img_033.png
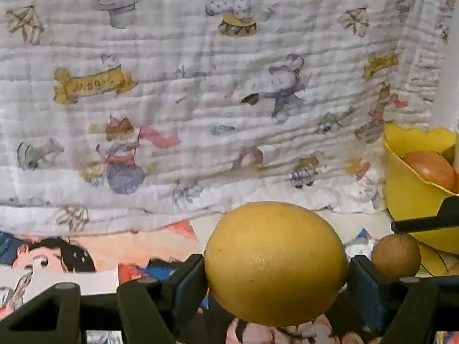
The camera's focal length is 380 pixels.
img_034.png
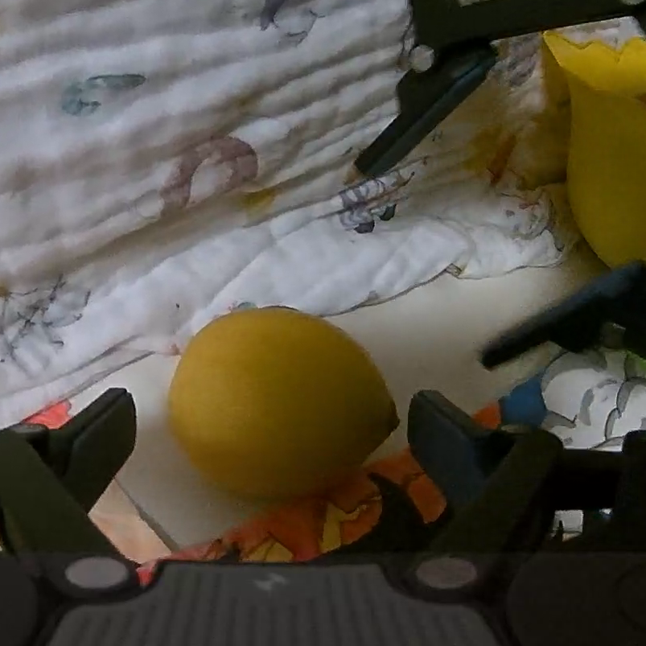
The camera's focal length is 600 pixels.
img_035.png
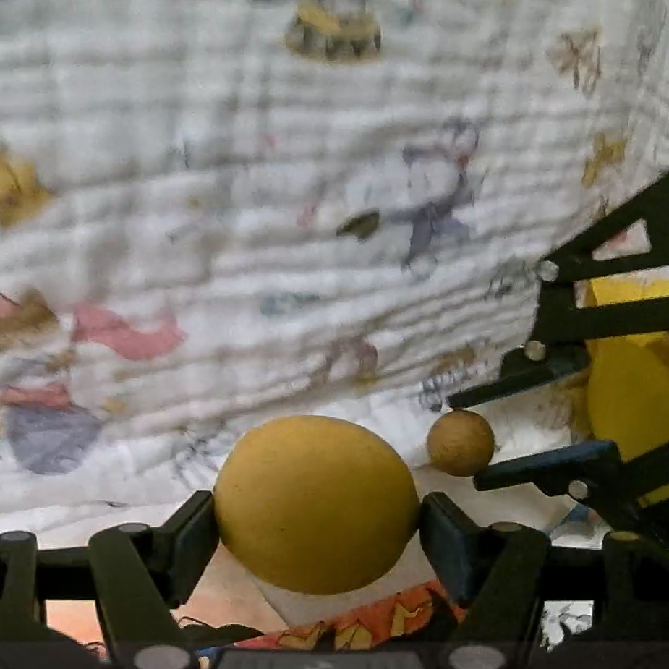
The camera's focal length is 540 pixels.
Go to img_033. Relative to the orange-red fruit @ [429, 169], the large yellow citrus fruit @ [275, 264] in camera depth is closer.
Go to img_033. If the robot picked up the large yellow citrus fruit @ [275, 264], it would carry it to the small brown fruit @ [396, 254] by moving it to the right in the frame.
